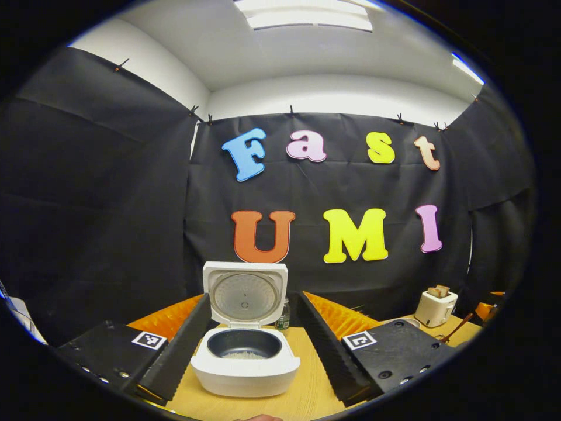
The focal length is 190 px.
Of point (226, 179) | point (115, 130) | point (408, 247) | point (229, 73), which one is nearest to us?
point (115, 130)

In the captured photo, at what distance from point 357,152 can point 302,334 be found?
108.9 cm

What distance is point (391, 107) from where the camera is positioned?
1111 millimetres

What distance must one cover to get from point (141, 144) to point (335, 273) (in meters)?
1.18

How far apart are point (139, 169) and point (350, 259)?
3.659ft

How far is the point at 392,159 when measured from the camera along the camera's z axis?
90.7 centimetres

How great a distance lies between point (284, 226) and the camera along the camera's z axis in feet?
3.00

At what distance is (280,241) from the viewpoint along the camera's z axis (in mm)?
895

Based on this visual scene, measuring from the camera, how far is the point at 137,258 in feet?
2.00

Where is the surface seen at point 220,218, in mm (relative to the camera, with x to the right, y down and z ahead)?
(-309, 50, 928)

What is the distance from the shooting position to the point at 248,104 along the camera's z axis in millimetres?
1539

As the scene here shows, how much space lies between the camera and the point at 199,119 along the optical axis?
42.07 inches

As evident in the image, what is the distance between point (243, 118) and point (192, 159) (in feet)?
1.49

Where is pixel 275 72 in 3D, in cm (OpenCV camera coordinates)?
(0.1, -174.8, 154.4)

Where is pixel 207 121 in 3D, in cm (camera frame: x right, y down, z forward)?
(-49.5, -72.0, 110.3)

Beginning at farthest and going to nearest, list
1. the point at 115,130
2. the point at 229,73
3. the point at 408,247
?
the point at 229,73, the point at 408,247, the point at 115,130

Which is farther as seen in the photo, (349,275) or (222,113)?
(222,113)

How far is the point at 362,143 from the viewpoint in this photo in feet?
3.12

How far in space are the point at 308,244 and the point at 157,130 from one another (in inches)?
40.38

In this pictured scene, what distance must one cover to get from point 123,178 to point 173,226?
15.16 inches

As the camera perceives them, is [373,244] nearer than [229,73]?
Yes

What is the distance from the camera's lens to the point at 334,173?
94.5 cm

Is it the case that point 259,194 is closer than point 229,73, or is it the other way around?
point 259,194
